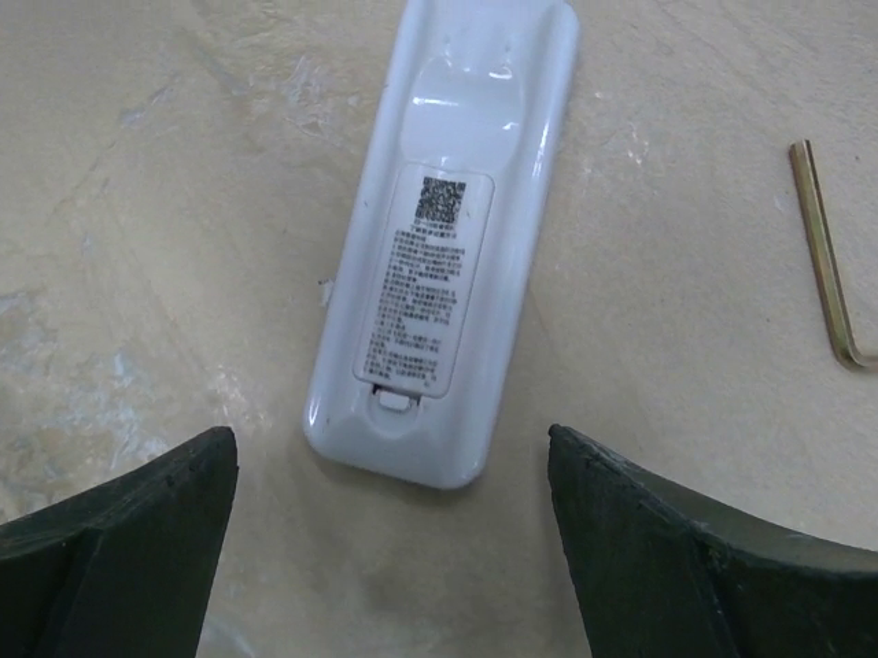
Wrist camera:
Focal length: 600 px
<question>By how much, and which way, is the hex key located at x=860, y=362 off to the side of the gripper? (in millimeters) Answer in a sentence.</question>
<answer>To line the gripper up with the hex key located at x=860, y=362, it needs to move 115 millimeters to the right.</answer>
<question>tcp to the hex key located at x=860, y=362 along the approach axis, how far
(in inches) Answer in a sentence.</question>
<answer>Projected onto the approach axis, the distance from the fingertips to the hex key located at x=860, y=362 comes to 0.5 inches.</answer>
